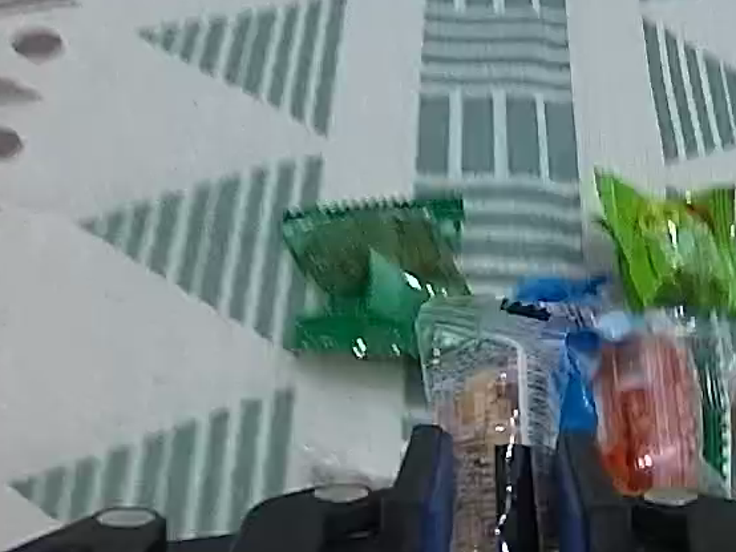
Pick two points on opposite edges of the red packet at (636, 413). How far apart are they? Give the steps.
True size ≈ 2.8 cm
Opposite edges: (599, 415), (699, 410)
Apparent size = √((699 − 599)² + (415 − 410)²) = 100 px
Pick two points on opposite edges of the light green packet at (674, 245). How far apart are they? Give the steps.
True size ≈ 3.5 cm
Opposite edges: (668, 310), (679, 193)
Apparent size = √((679 − 668)² + (310 − 193)²) = 118 px
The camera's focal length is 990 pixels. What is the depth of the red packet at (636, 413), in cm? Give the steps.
Depth = focal length × true size ÷ apparent size = 990 × 2.8 ÷ 100 = 27.7 cm
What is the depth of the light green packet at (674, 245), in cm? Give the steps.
Depth = focal length × true size ÷ apparent size = 990 × 3.5 ÷ 118 = 29.4 cm
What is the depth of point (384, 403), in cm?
26.7
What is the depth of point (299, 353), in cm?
26.9
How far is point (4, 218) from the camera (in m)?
0.269
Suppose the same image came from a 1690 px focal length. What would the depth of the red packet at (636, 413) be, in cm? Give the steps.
Depth = focal length × true size ÷ apparent size = 1690 × 2.8 ÷ 100 = 47.3 cm
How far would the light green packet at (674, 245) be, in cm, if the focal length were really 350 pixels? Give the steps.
Depth = focal length × true size ÷ apparent size = 350 × 3.5 ÷ 118 = 10.4 cm
